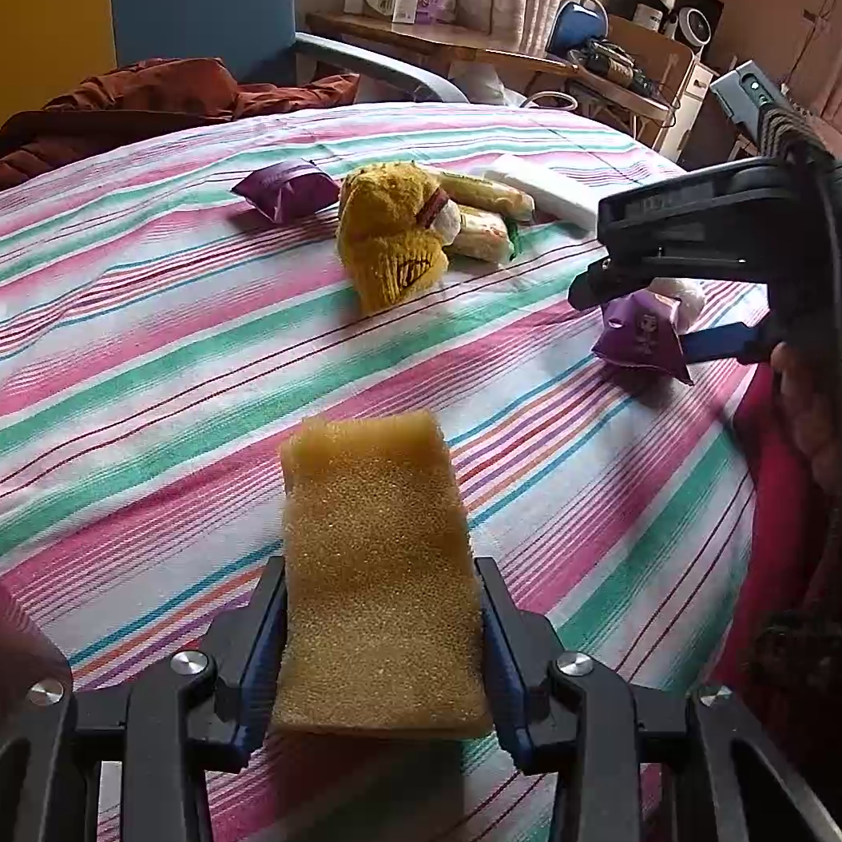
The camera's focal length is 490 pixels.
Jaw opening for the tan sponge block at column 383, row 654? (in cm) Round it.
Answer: Around 4 centimeters
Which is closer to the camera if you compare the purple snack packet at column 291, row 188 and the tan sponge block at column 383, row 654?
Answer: The tan sponge block
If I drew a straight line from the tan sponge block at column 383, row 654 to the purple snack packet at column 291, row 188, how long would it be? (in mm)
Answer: Around 261 millimeters
